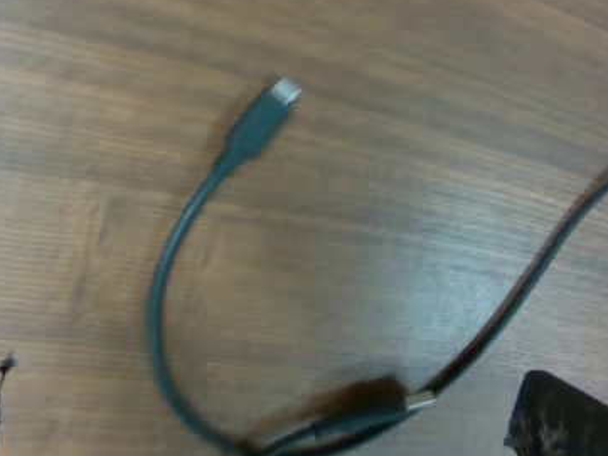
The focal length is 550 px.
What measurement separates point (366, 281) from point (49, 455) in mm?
127

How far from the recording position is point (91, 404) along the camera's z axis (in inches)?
7.12

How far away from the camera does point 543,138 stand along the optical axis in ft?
0.80

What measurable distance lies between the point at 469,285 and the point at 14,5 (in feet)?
0.65

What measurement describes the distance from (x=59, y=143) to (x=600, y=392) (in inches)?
10.59

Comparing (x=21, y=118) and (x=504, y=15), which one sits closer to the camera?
(x=21, y=118)

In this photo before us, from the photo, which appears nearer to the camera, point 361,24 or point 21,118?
point 21,118

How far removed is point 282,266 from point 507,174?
0.11m

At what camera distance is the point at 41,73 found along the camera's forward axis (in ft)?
0.53

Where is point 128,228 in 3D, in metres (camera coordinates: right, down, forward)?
(-0.058, 0.000, 0.177)

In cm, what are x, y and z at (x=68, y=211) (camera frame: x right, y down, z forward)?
(-7.5, -0.5, 16.9)

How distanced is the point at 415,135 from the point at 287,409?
0.12 meters

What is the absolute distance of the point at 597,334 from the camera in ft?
0.89

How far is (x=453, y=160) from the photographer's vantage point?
0.741 ft

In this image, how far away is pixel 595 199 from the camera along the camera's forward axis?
0.847 ft

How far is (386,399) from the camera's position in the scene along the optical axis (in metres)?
0.23

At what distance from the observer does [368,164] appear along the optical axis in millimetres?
210

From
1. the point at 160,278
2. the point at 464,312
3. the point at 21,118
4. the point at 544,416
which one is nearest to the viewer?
the point at 544,416

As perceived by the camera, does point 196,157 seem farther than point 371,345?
No

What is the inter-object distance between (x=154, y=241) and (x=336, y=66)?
9.1cm

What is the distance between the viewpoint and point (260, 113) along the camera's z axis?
184mm

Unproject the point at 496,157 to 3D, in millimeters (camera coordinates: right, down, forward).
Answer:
(80, -30, 234)

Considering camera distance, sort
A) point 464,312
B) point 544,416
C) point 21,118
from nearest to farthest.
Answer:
point 544,416 → point 21,118 → point 464,312
